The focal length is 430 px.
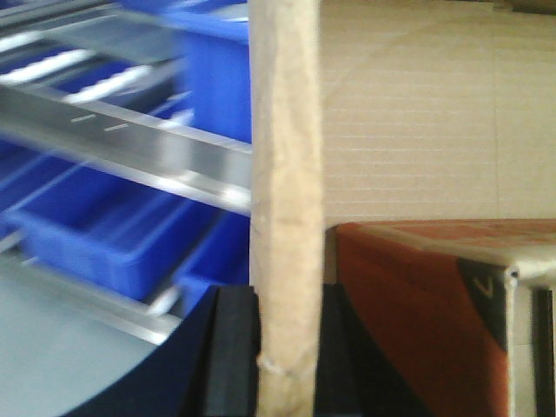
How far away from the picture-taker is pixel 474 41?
26.4 centimetres

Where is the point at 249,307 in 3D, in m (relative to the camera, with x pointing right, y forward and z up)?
(-0.004, 0.093, -0.026)

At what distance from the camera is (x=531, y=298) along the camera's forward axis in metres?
0.221

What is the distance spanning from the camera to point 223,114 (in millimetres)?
545

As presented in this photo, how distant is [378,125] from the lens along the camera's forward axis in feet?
0.830

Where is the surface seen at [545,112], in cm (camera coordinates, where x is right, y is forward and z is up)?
(18.2, 28.5, 5.1)

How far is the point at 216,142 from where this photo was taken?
56.0cm

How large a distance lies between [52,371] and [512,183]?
1.273 m

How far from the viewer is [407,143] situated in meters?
0.256

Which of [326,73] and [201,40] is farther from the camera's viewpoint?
[201,40]

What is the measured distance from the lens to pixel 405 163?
0.253 metres

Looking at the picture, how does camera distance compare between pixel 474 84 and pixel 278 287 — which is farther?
pixel 474 84

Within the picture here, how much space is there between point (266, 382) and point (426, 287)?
62mm

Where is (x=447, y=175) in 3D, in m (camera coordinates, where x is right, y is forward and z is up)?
(0.108, 0.258, 0.009)

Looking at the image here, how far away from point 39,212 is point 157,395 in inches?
43.35

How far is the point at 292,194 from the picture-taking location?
79 mm

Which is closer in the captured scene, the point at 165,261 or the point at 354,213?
the point at 354,213

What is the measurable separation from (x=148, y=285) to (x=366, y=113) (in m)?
0.827

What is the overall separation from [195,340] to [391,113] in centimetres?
20.9

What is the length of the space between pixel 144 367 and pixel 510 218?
248 millimetres

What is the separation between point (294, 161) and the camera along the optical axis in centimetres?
7.9

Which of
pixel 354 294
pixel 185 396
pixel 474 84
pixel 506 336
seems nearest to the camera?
pixel 185 396

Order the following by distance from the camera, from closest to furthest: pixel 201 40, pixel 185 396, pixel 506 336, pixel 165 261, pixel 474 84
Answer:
pixel 185 396, pixel 506 336, pixel 474 84, pixel 201 40, pixel 165 261
